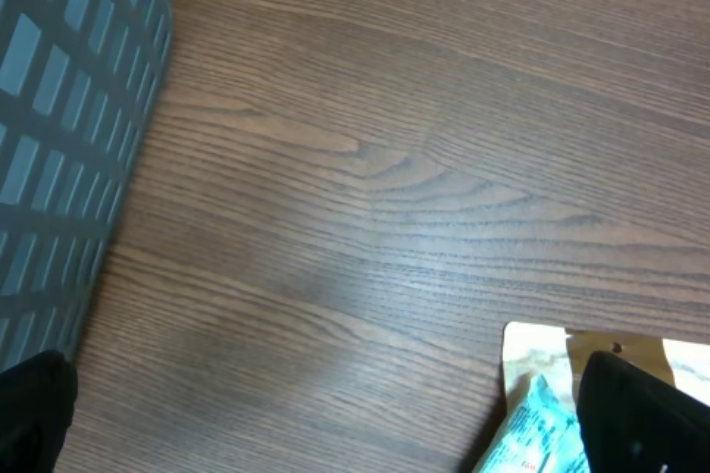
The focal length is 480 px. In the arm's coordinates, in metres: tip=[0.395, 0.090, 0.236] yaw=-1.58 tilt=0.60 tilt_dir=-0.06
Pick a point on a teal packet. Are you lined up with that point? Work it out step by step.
Teal packet: pixel (538, 445)
Going straight down, the gripper lands at: (302, 308)
Error right in the picture ≈ 0.149 m
Error up in the picture ≈ -0.082 m
Picture right, in the arm's axes = (cos(yaw), sin(yaw)) = (cos(-1.58), sin(-1.58)) = (-0.009, -1.000)
Picture up, in the arm's axes = (-sin(yaw), cos(yaw)) = (1.000, -0.009)
Move = error right × picture right + error up × picture up = 0.149 × (-0.009, -1.000) + (-0.082) × (1.000, -0.009) = (-0.083, -0.148) m
Goal = tip + move = (0.395, 0.090) + (-0.083, -0.148) = (0.312, -0.058) m
Distance to move = √((-0.083)² + (-0.148)²) = 0.170 m
Lined up (within 0.02 m)? 0.170 ≥ 0.02, so no
